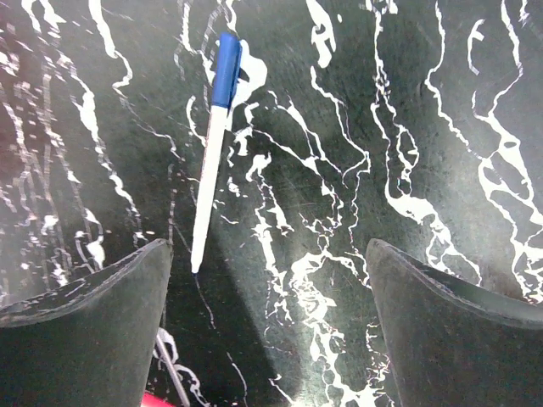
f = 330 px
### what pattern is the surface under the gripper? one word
Marbled

### How far ahead, along the approach direction, is the blue cap at (x=226, y=72) from the gripper fingers?
12.2 centimeters

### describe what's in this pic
A white pen-like object with a blue end lies on a dark surface with white marble veining, between two dark gripper fingers, with a bit of something red at the bottom edge.

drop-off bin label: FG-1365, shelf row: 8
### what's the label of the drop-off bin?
FG-1365

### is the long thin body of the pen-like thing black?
No, it's white.

